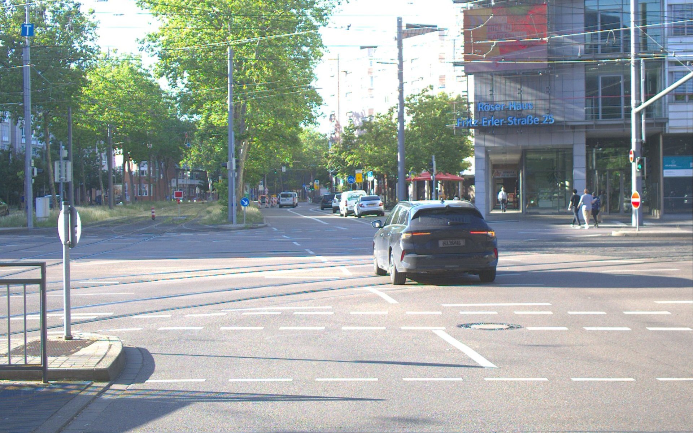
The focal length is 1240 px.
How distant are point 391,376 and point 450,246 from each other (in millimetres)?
9297

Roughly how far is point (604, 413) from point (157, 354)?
492 centimetres

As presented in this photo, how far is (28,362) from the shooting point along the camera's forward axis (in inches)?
414

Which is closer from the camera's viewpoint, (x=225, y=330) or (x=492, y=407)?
(x=492, y=407)

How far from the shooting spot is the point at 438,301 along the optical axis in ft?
58.2

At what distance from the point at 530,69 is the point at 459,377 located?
53307mm

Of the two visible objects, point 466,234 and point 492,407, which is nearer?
point 492,407

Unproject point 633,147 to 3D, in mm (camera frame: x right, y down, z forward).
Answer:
(15740, -3523, 67317)

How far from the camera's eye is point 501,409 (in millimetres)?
9018

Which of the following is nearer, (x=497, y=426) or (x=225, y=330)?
(x=497, y=426)

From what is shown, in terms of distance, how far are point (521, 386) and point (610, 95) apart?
5430 centimetres

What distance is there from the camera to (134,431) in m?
8.10

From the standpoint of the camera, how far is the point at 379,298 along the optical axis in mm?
18309

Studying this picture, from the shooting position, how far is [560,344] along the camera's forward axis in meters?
13.0

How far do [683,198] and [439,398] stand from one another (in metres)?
55.6

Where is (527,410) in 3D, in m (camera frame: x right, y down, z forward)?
(1.32, 1.42, 8.93)

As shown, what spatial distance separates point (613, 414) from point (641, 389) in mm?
1258

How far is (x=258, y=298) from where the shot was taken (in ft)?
61.8

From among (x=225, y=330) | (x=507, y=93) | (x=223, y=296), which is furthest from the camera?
(x=507, y=93)

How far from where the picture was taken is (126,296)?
63.7 ft

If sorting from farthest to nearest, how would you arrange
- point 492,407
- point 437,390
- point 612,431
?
point 437,390 → point 492,407 → point 612,431

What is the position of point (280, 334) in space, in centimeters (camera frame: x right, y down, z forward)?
(-71, 136, 1376)

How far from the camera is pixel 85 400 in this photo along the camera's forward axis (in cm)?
931
